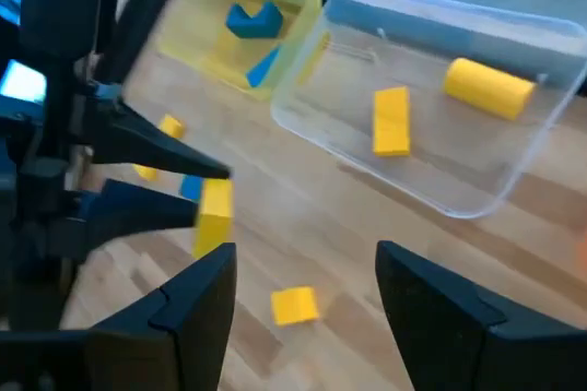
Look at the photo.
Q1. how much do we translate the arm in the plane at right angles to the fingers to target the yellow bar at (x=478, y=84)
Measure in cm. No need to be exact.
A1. Right by 15cm, then up by 4cm

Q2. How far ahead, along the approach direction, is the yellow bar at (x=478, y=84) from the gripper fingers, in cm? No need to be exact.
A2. 20cm

